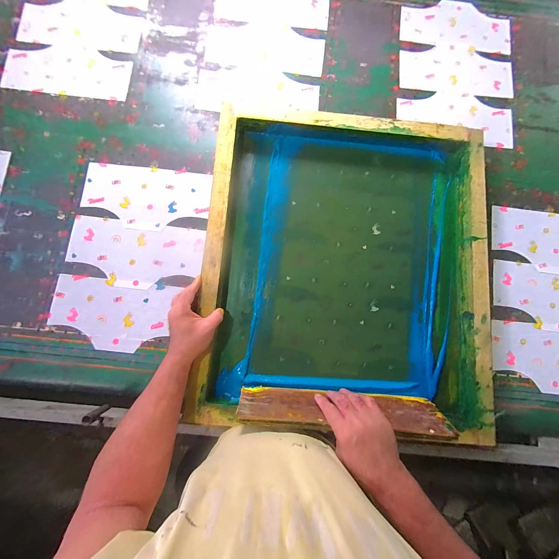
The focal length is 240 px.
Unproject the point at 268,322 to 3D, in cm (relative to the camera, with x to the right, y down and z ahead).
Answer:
(-2.4, 9.9, 54.3)

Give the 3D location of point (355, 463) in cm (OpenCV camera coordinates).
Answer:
(11.5, 27.8, 35.9)

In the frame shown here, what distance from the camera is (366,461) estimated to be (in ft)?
1.172

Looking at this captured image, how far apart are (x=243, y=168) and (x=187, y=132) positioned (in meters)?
0.173

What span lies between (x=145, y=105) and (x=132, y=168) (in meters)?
0.181

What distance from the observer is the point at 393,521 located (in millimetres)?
321

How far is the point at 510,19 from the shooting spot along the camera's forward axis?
690 mm

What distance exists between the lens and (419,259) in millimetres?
573

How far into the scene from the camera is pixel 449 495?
5.038 ft

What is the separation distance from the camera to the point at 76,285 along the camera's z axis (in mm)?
546

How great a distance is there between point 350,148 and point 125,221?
581 millimetres

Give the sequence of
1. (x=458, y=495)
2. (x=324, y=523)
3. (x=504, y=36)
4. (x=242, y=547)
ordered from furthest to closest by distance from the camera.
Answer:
(x=458, y=495), (x=504, y=36), (x=324, y=523), (x=242, y=547)

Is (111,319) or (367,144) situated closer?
(111,319)

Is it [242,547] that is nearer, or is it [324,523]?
[242,547]

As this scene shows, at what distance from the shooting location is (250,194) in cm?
58.9

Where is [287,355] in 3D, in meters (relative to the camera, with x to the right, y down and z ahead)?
(0.018, 0.171, 0.536)

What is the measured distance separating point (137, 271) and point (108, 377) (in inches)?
9.53

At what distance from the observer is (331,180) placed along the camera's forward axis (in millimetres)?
598

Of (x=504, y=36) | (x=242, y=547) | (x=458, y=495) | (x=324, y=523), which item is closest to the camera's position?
(x=242, y=547)

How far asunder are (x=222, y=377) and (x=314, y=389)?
0.653ft

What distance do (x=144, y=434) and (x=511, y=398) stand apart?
771mm

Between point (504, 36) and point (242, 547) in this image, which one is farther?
point (504, 36)

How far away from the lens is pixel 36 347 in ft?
1.745
